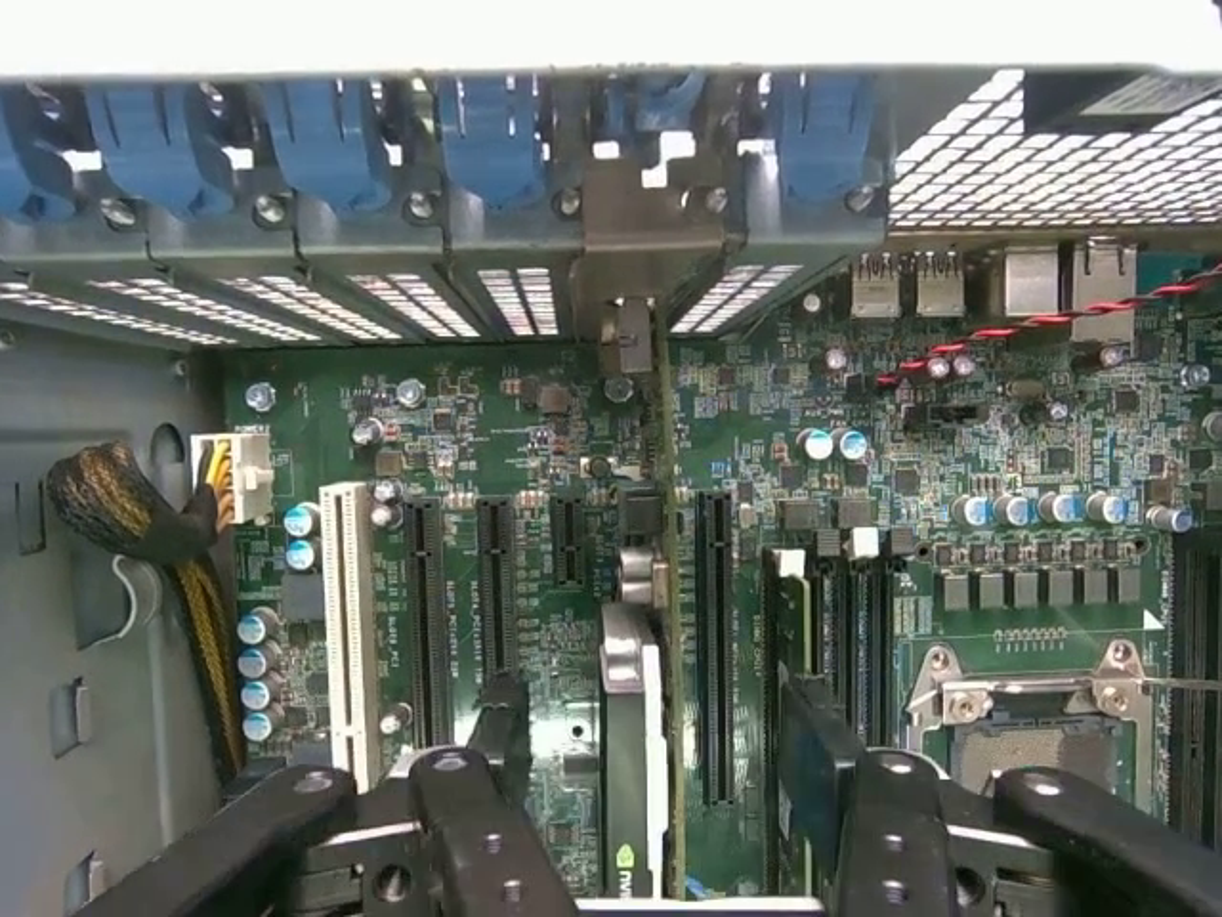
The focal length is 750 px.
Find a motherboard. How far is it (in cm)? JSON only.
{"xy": [936, 533], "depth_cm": 21.9}
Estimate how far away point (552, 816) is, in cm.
21.8
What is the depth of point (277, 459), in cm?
21.0
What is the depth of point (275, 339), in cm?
19.0
